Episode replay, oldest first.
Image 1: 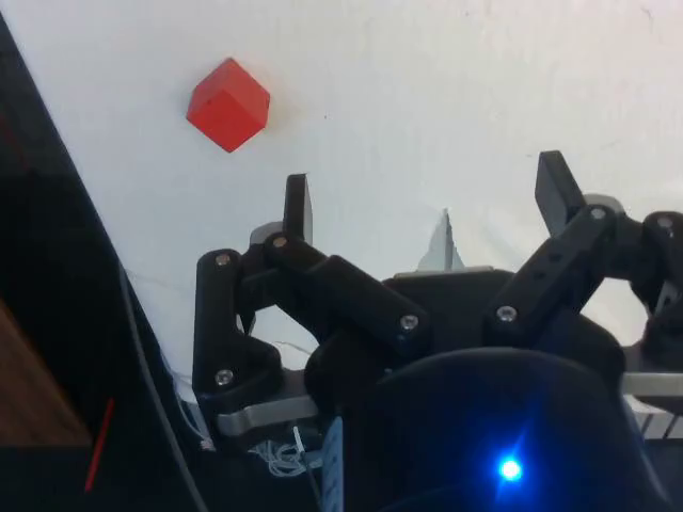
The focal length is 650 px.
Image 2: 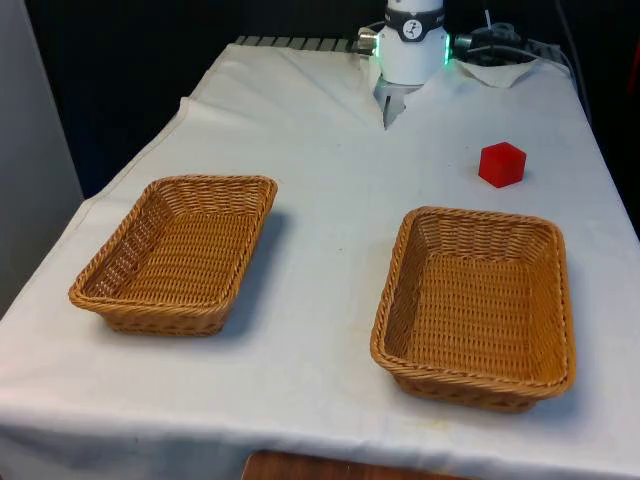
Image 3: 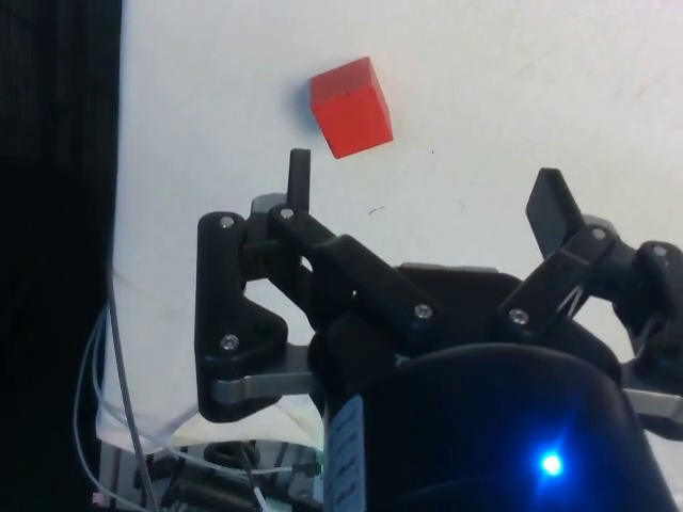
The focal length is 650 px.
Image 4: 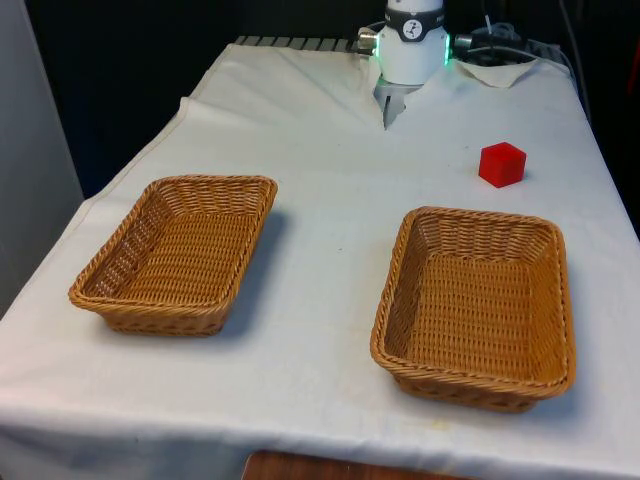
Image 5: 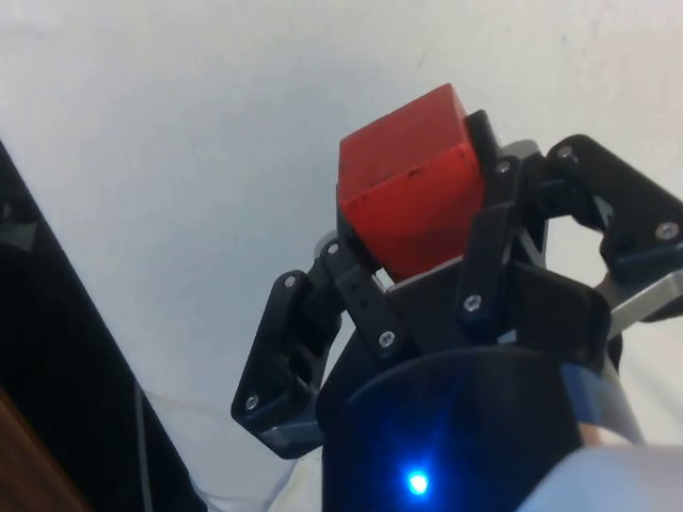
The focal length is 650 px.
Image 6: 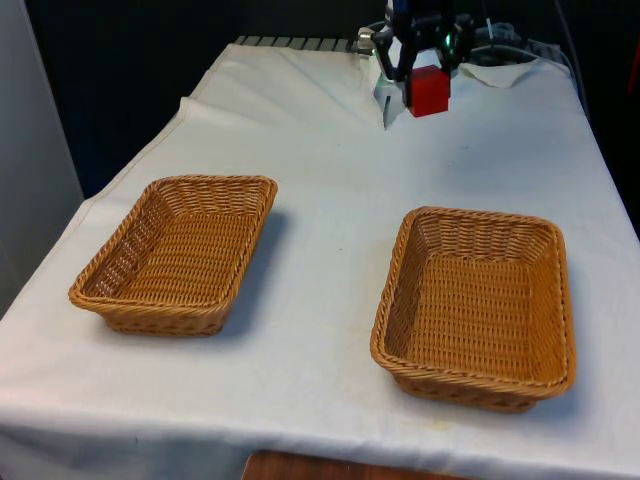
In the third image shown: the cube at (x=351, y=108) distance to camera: 47.4 cm.
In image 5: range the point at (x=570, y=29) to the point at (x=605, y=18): 1.9 cm.
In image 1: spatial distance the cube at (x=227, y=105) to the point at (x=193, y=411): 59.2 cm.
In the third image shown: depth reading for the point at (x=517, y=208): 59.3 cm.
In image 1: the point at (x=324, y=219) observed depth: 70.5 cm.
